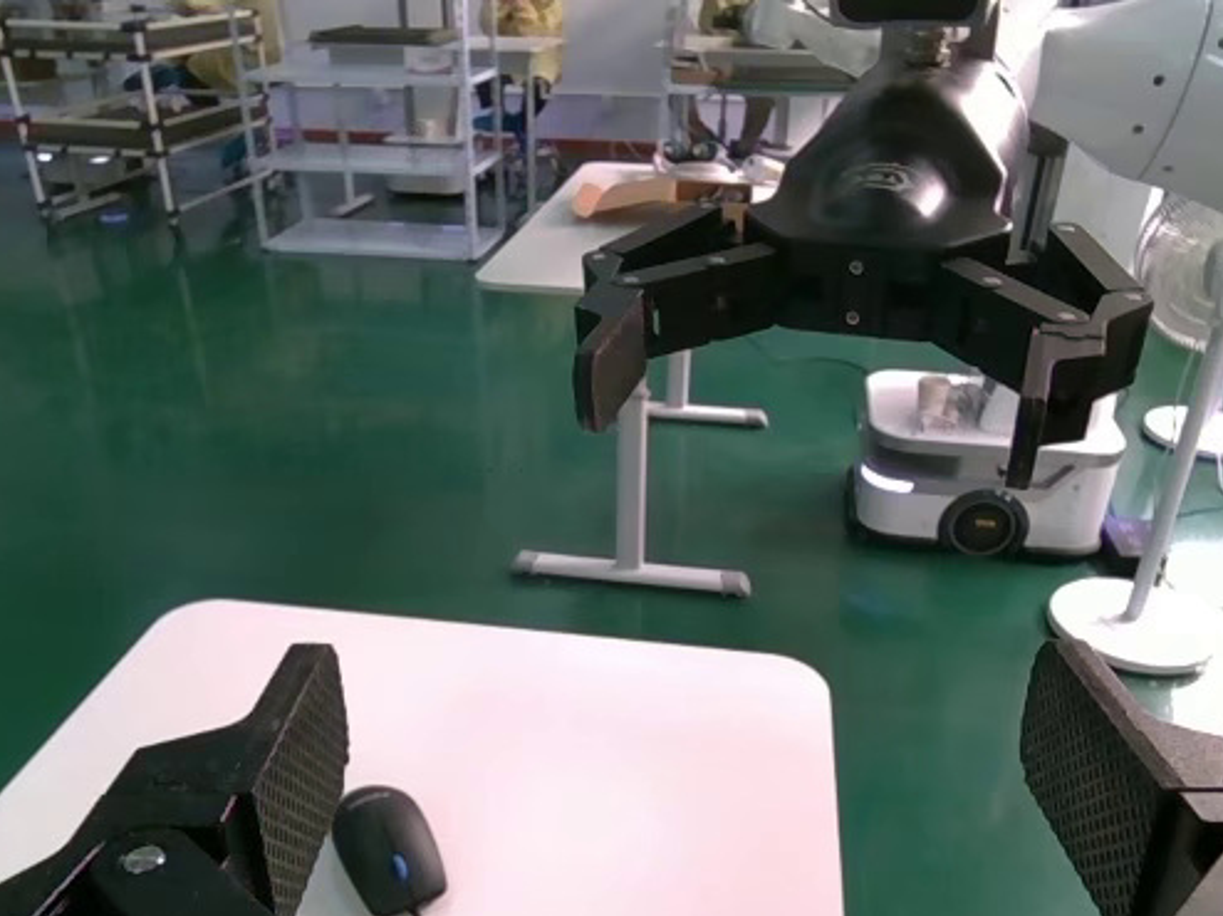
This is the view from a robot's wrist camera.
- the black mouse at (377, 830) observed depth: 62.5 cm.
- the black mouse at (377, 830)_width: 5.4 cm.
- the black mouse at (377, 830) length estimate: 7.7 cm.
